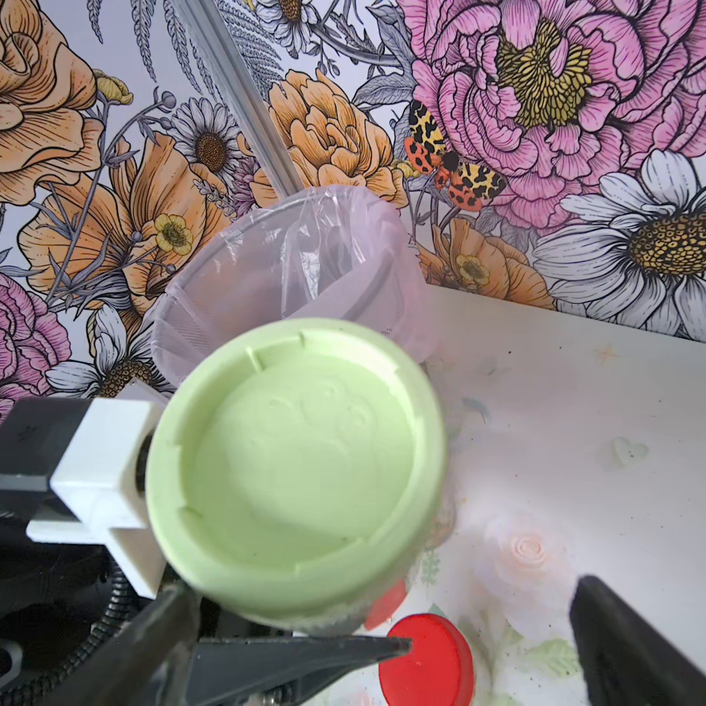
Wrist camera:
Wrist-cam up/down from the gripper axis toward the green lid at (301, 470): Up.
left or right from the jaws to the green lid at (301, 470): Left.
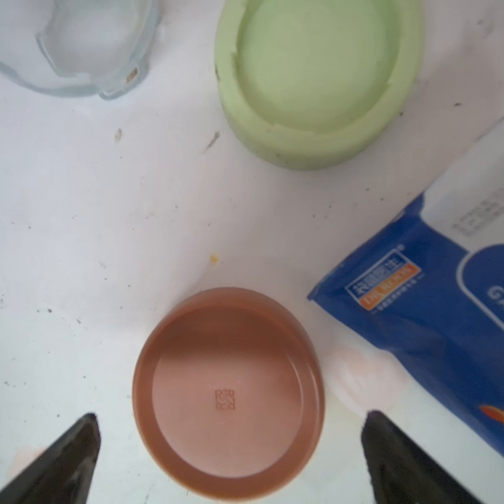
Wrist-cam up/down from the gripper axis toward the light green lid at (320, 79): Up.
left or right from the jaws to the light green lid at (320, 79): Right.
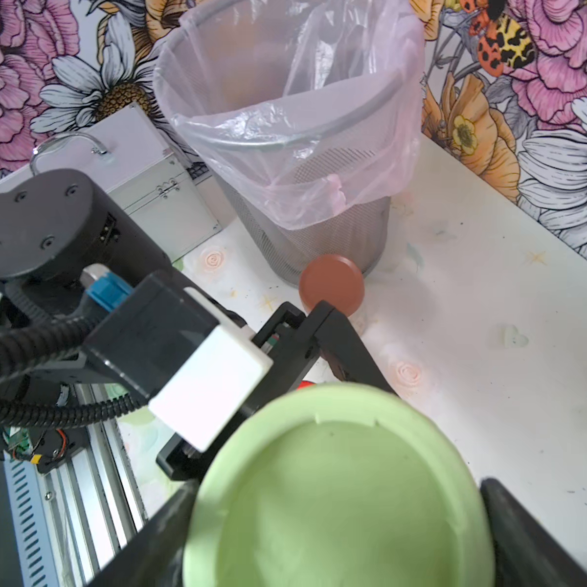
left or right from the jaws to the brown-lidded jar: Left.
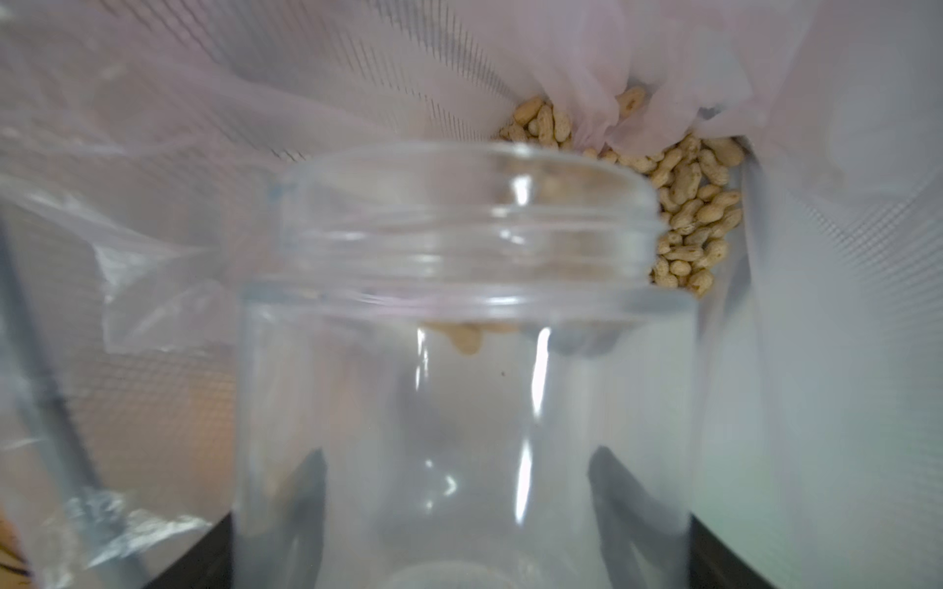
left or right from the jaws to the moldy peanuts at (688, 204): Right.
